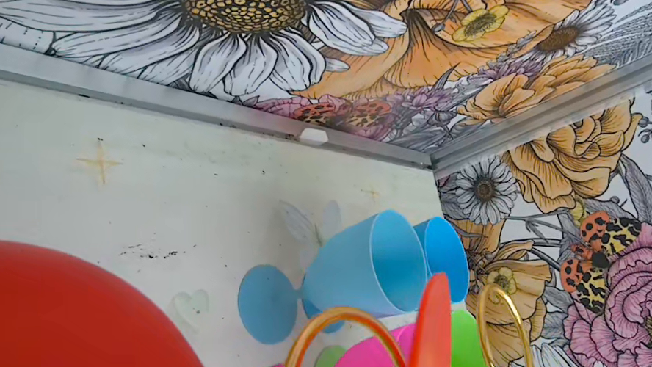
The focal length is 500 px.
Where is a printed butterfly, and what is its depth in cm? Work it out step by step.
Position in the image: (605, 232)
Endpoints: (575, 299), (615, 218)
Span in the image = sqrt((615 - 575)^2 + (299 - 218)^2) = 90 px
True span: about 14.1 cm
Depth = focal length * true span / span in the image = 500 * 14.1 / 90 = 78.3 cm
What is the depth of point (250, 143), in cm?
55.0
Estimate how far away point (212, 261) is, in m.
0.46
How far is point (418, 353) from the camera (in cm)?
10.2
